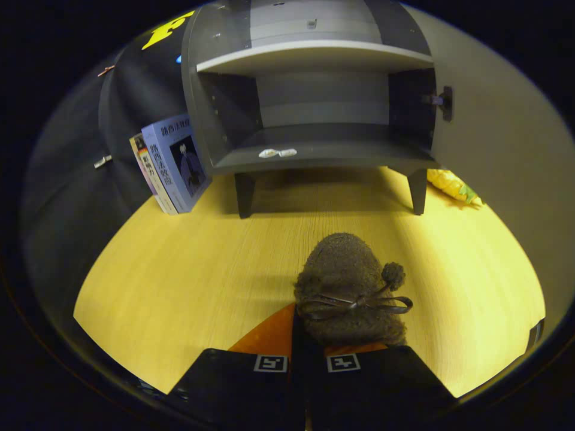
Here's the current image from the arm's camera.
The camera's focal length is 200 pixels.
### what depth is the surface at (399, 254) at
[m] Answer in a sentence.
Its depth is about 0.228 m.

### Verify: the yellow wood-grain worktop at (178, 275) has smaller depth from the camera than the surface at (341, 122). Return a boolean.
True

### Is the surface at (223, 125) farther from the camera than the grey shoe cabinet at (315, 114), or is it the other way around? Answer in a sentence.
It would be the grey shoe cabinet at (315, 114).

### Depth estimate for the surface at (311, 292), please. [m] Tell me briefly.
Looks like 0.118 m.

### How far from the camera would you say the surface at (350, 222) is? [m] Answer in a sentence.
The depth is 0.297 m.

### Say the depth of the surface at (226, 170). [m] Answer in a sentence.
The depth is 0.265 m.

### Along the viewing direction, how far away is the surface at (448, 217)? [m] Answer in a sentence.
The depth is 0.265 m.

### I'd like to know the distance between the yellow wood-grain worktop at (178, 275) and the grey shoe cabinet at (315, 114). [m] Tell me briefly.
Roughly 0.523 m in a straight line.

